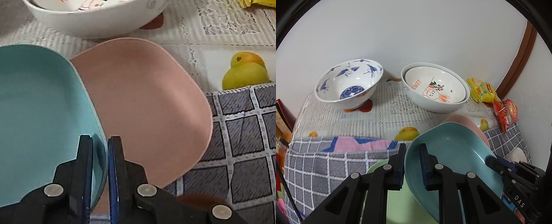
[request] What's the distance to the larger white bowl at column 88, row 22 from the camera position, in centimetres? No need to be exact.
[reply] 21
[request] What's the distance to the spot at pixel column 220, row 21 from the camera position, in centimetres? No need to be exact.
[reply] 27
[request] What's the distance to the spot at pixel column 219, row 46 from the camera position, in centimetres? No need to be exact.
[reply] 25
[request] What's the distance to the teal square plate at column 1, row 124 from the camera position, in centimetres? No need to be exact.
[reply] 15
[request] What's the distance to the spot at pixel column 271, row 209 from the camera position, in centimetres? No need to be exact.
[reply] 17
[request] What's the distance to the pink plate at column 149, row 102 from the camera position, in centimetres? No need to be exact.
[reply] 21
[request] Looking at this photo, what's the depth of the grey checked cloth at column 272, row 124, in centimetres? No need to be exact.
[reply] 20
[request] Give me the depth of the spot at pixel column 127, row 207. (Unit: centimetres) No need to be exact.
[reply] 8
